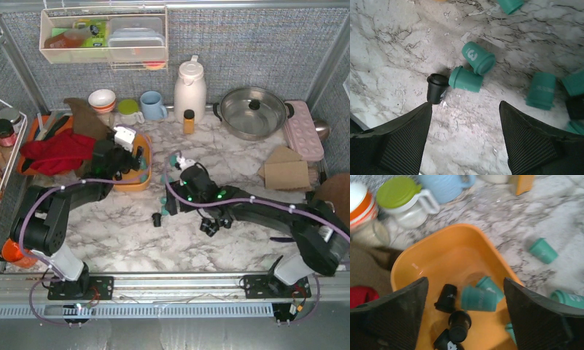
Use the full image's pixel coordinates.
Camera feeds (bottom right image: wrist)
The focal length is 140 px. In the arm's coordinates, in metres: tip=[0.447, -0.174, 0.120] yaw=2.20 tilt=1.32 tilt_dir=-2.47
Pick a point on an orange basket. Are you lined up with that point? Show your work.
Orange basket: pixel (448, 253)
Spot straight below the gripper: (469, 293)
Gap right in the image ≈ -0.047 m
Gap up in the image ≈ 0.091 m
Image right, in the arm's axes = (cos(yaw), sin(yaw)) = (cos(2.20), sin(2.20)) = (-0.589, 0.808)
Image up, in the arm's axes = (-sin(yaw), cos(yaw)) = (-0.808, -0.589)
Move = gap right * image right + gap up * image up = -0.047 * (-0.589, 0.808) + 0.091 * (-0.808, -0.589) = (-0.046, -0.092) m
New position = tip + move = (0.447, -0.174) + (-0.046, -0.092) = (0.401, -0.266) m
Distance to move = sqrt((-0.046)^2 + (-0.092)^2) = 0.103 m
Lined up (within 0.02 m)? 0.103 >= 0.02, so no
